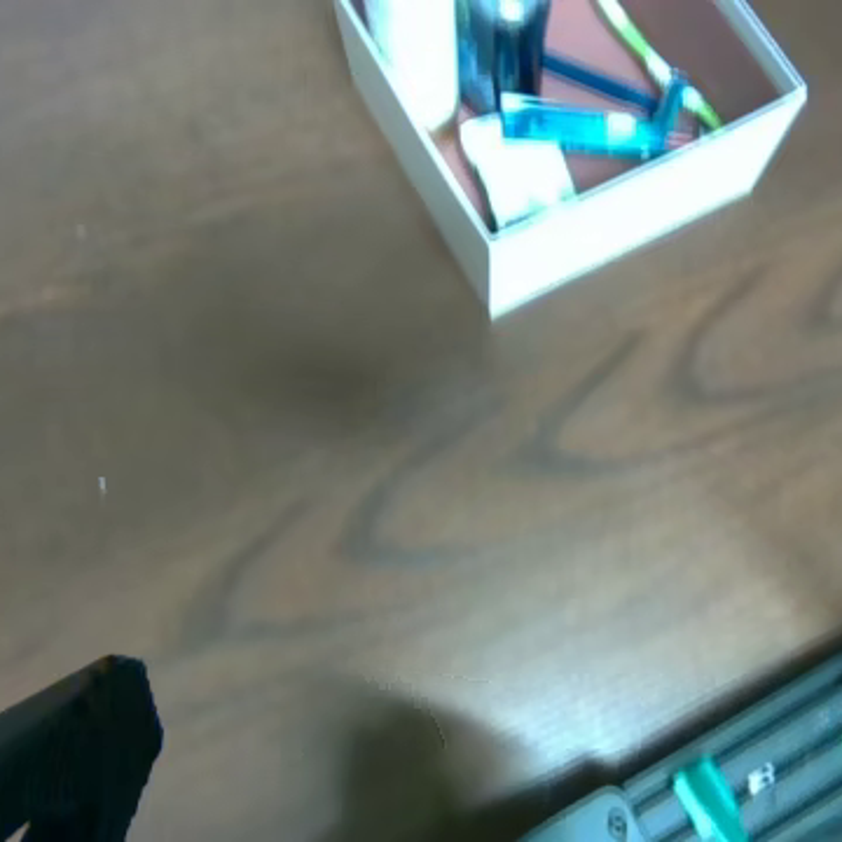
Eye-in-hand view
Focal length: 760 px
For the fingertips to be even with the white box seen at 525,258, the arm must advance 12.7 inches.
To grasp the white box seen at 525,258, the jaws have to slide right.
